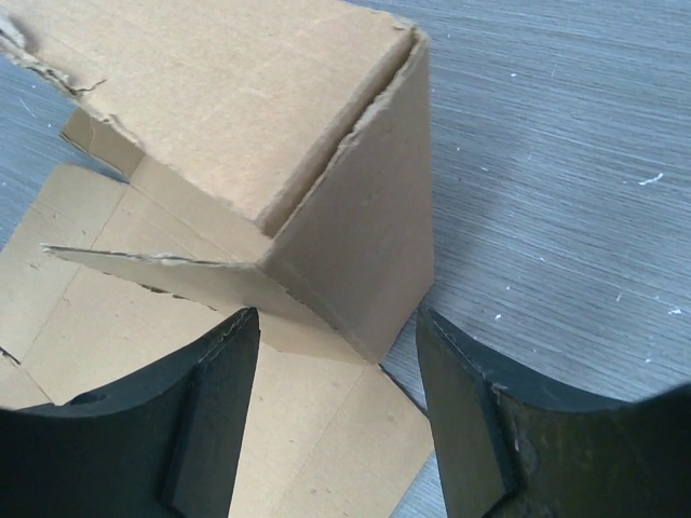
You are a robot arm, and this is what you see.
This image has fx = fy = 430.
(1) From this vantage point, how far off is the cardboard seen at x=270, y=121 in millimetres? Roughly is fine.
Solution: 91 mm.
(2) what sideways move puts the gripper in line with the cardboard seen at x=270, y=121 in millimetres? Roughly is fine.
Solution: Left: 13 mm.
